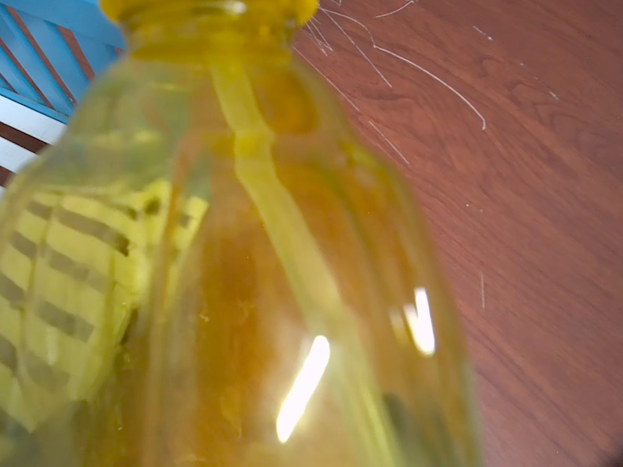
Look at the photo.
If I'm looking through this camera, how far away is the surface at (611, 103)? 35.1 centimeters
What depth does the camera see the surface at (505, 169) at? 31.5 centimeters
Which one is more distant from the lens: the surface at (562, 11) or the surface at (23, 447)? the surface at (562, 11)
Depth reading at the surface at (566, 110)? 34.2 centimeters
Work out how far the surface at (367, 446) is from the camera's viewpoint. 7.5 centimeters
How far from the camera would you say the surface at (587, 18) is? 38.0 centimeters
